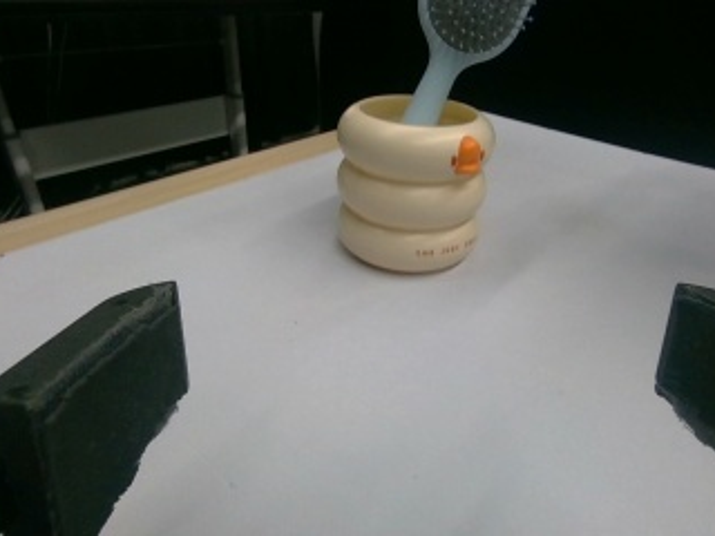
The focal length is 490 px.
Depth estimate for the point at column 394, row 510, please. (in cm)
19.1 cm
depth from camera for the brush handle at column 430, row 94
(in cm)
32.4 cm
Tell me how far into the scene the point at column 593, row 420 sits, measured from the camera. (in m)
0.232 m
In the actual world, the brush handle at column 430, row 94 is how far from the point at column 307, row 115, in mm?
2122 mm
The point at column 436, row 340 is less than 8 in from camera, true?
nope
